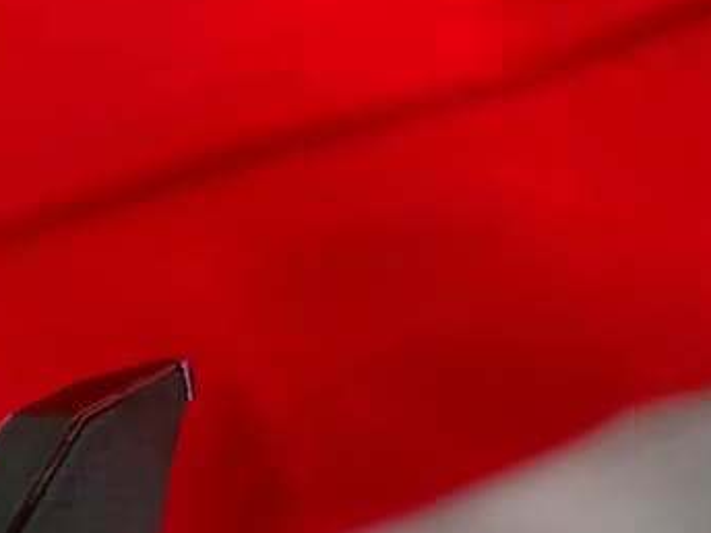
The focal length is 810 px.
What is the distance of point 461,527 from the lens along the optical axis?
0.101 meters

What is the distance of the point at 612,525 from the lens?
98 mm

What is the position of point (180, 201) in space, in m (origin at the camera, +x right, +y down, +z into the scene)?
(-0.024, -0.009, 0.115)

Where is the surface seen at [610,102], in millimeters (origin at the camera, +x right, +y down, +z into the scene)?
(34, -22, 105)

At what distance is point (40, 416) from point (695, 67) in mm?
88

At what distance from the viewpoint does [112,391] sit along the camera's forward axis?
0.085 metres

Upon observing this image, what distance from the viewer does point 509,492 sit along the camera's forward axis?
0.099 meters

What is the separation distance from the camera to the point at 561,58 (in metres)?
0.108

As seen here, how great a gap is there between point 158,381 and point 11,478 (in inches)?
1.04

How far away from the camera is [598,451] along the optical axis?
0.320 feet

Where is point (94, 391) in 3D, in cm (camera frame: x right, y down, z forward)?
(-2.6, 1.3, 8.5)

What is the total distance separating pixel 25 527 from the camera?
0.064m

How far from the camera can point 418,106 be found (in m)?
0.108

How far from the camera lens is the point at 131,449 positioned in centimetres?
8.5
